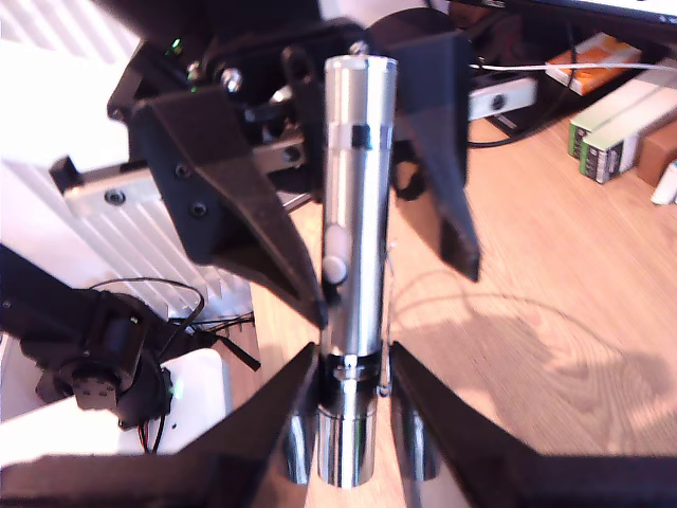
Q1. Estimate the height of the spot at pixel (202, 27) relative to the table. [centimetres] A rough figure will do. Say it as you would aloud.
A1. thirty-seven centimetres

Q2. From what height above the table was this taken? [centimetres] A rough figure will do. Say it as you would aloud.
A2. forty-four centimetres

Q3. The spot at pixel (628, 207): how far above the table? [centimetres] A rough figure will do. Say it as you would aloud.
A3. zero centimetres

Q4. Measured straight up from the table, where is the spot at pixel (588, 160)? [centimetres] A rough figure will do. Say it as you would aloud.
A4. three centimetres

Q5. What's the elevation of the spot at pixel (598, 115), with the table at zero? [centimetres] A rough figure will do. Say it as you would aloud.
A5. five centimetres

